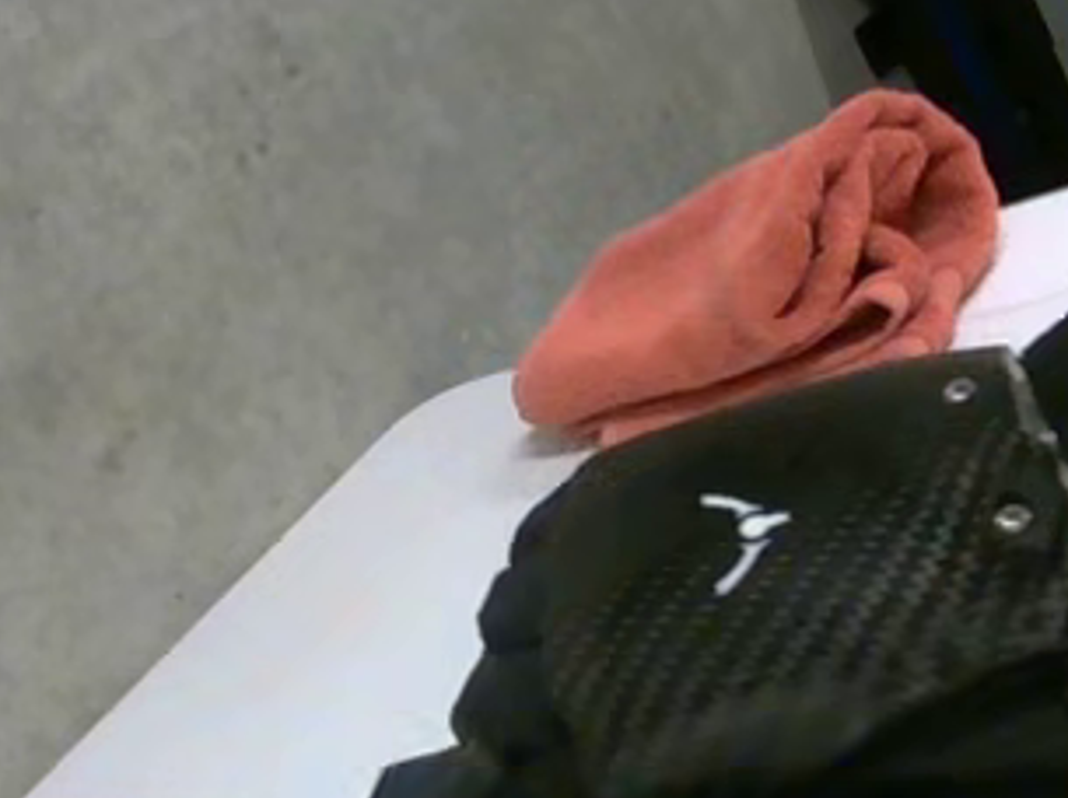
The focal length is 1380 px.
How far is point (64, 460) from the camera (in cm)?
75.9
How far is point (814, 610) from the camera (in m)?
0.221
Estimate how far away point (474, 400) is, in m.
0.900
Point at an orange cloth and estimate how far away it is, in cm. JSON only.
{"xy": [828, 260], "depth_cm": 60.4}
